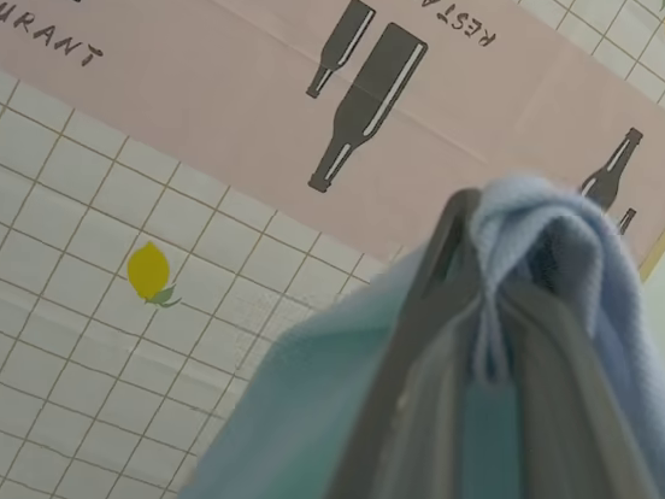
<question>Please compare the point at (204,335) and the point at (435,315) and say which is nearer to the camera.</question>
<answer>the point at (435,315)</answer>
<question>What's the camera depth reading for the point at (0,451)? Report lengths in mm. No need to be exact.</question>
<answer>721 mm</answer>
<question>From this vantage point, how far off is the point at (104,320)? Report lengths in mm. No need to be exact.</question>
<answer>665 mm</answer>
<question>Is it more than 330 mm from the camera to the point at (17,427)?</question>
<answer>yep</answer>
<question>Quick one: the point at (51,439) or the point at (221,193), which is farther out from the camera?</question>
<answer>the point at (51,439)</answer>
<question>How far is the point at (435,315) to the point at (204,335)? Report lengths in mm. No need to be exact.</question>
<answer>615 mm</answer>
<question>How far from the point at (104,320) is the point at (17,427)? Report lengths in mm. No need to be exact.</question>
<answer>154 mm</answer>
